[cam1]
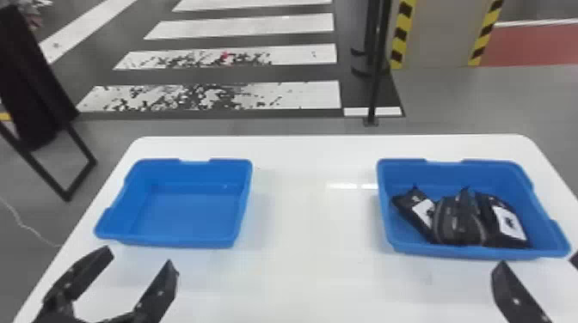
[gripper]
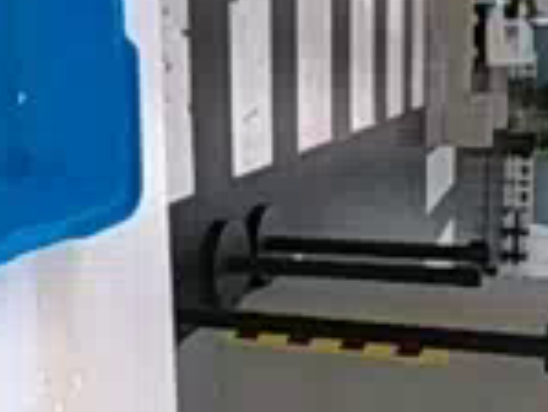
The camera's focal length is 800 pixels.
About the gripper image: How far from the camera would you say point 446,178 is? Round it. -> 802 centimetres.
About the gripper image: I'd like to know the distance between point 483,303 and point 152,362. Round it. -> 229 centimetres.
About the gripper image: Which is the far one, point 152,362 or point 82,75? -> Point 152,362.
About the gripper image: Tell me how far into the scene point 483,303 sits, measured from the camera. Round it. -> 285 centimetres.
